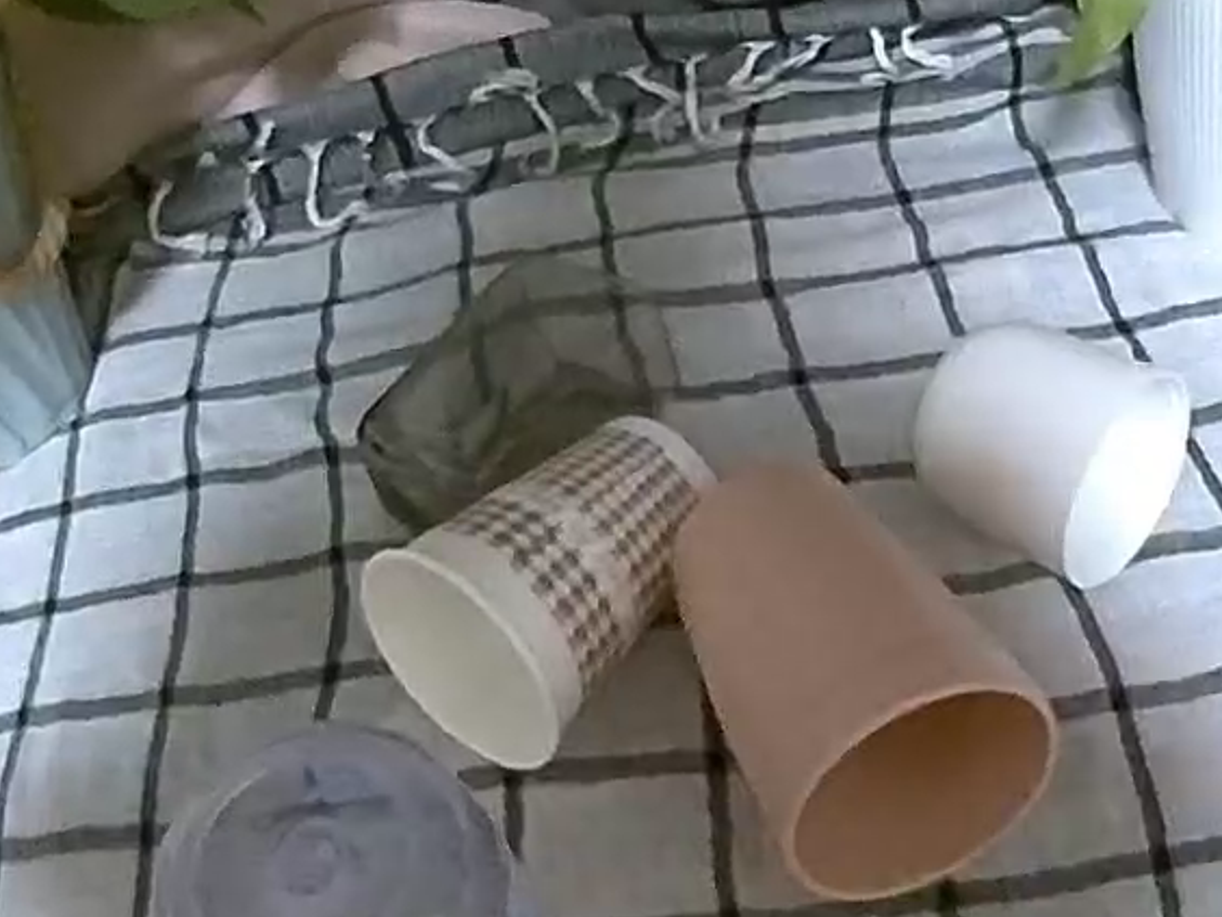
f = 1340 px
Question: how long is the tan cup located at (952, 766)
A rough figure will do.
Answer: around 119 mm

